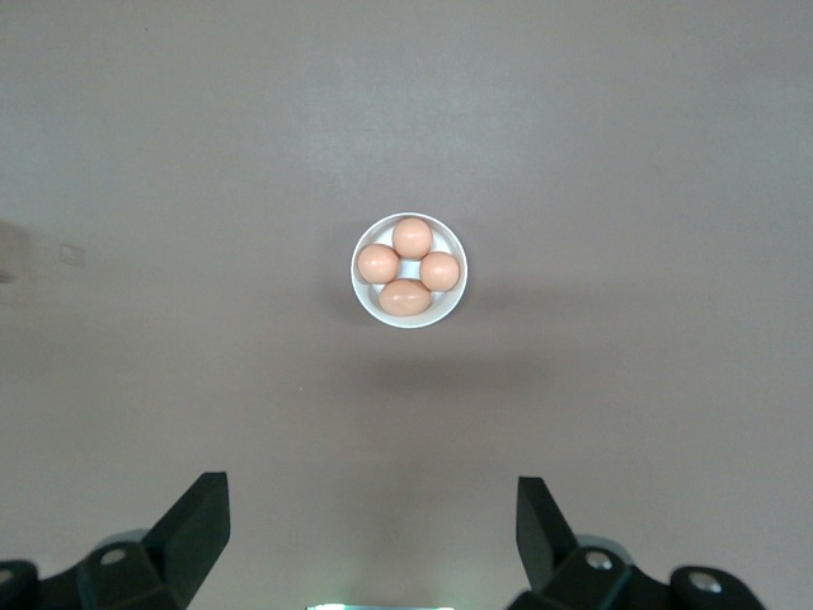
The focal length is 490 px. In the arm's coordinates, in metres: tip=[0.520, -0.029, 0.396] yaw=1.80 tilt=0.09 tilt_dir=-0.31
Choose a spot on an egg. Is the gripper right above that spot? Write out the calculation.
Egg: at (404, 298)
Where the gripper would land: (411, 298)
Offset right in the picture ≈ -0.007 m
Offset up in the picture ≈ 0.001 m
Picture right, in the arm's axes = (cos(yaw), sin(yaw)) = (cos(1.80), sin(1.80)) = (-0.227, 0.974)
Picture up, in the arm's axes = (-sin(yaw), cos(yaw)) = (-0.974, -0.227)
Move = offset right × picture right + offset up × picture up = -0.007 × (-0.227, 0.974) + 0.001 × (-0.974, -0.227) = (0.001, -0.007) m
Target = tip + move = (0.520, -0.029) + (0.001, -0.007) = (0.521, -0.036) m
Distance to move = √(0.001² + (-0.007)²) = 0.007 m
Lined up (within 0.02 m)? 0.007 < 0.02, so yes
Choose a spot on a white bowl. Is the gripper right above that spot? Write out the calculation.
White bowl: at (379, 234)
Where the gripper would land: (411, 298)
Offset right in the picture ≈ -0.034 m
Offset up in the picture ≈ 0.065 m
Picture right, in the arm's axes = (cos(yaw), sin(yaw)) = (cos(1.80), sin(1.80)) = (-0.227, 0.974)
Picture up, in the arm's axes = (-sin(yaw), cos(yaw)) = (-0.974, -0.227)
Move = offset right × picture right + offset up × picture up = -0.034 × (-0.227, 0.974) + 0.065 × (-0.974, -0.227) = (-0.056, -0.048) m
Target = tip + move = (0.520, -0.029) + (-0.056, -0.048) = (0.464, -0.077) m
Distance to move = √((-0.056)² + (-0.048)²) = 0.074 m
Lined up (within 0.02 m)? 0.074 ≥ 0.02, so no
